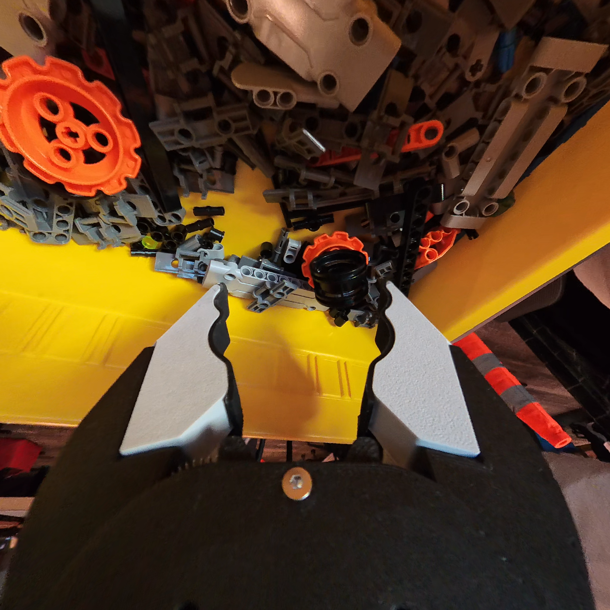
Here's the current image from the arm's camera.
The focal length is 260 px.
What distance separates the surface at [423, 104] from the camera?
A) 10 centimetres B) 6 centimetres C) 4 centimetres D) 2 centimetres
A
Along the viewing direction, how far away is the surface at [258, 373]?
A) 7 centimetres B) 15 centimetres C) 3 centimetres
B
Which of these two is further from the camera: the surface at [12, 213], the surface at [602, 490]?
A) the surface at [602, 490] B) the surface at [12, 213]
A
